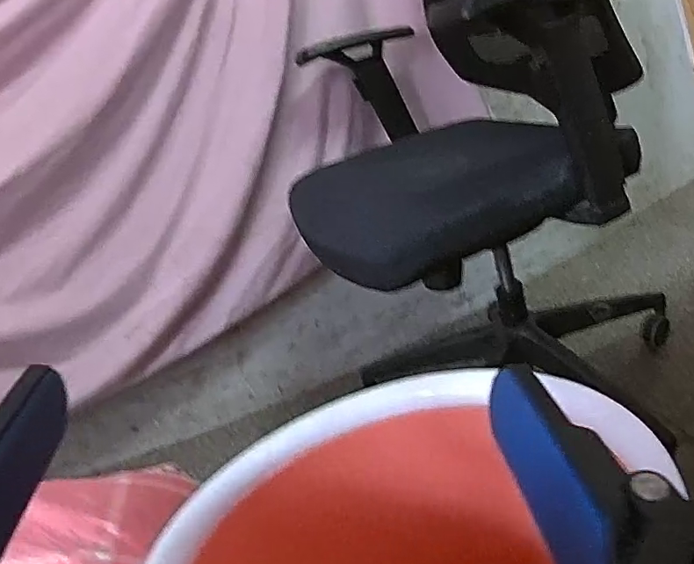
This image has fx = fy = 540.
pixel (283, 99) camera depth:
96 centimeters
estimated 3D distance, pixel (62, 15) to pixel (172, 319):
63 centimeters
pixel (379, 271) distance from viewpoint:
53 centimeters
distance pixel (658, 25) to pixel (647, 220):
58 centimeters
lens-to-pixel (658, 25) distance:
128 centimeters
pixel (62, 15) vs pixel (647, 220) nearer:
pixel (62, 15)
sensor-to-pixel (180, 163) distance:
96 centimeters
